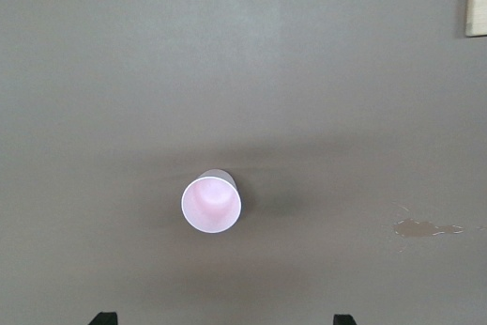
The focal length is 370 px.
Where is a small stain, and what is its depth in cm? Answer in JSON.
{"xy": [409, 227], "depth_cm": 57.0}
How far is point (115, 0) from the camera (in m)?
0.47
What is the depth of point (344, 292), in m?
0.60
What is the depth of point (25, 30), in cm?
47.7
